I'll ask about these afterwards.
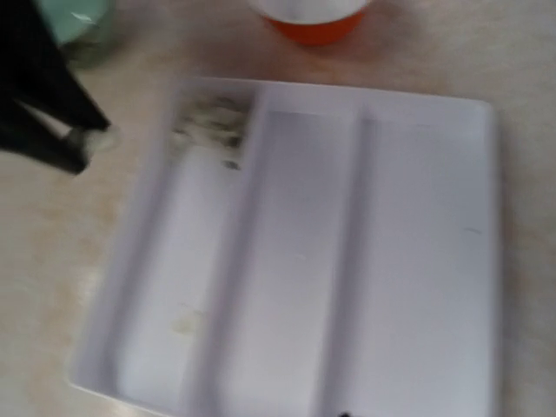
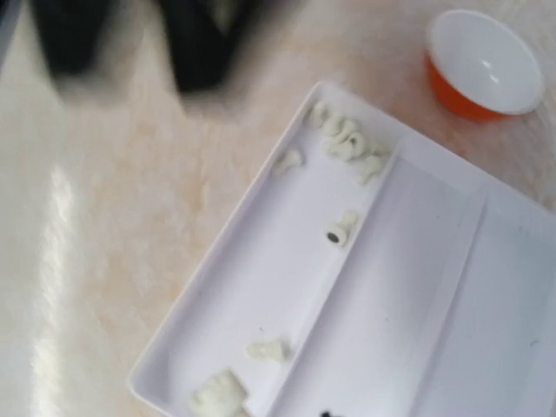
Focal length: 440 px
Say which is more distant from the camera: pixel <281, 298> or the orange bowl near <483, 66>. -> The orange bowl near <483, 66>
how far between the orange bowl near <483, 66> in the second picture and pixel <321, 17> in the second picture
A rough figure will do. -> 0.17 meters
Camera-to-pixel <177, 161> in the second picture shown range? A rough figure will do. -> 0.34 meters
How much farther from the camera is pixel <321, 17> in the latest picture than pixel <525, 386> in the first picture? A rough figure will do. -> 0.17 meters
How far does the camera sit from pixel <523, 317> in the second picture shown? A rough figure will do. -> 0.33 meters
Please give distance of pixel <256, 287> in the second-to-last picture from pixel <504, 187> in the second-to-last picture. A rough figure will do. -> 0.21 meters
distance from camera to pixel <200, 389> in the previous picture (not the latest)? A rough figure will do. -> 0.29 meters
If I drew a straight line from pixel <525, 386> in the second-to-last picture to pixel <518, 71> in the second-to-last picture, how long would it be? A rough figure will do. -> 0.28 meters
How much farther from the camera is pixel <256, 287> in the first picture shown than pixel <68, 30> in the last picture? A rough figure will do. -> 0.24 meters
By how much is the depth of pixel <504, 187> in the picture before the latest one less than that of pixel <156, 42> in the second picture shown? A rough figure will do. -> 0.06 meters
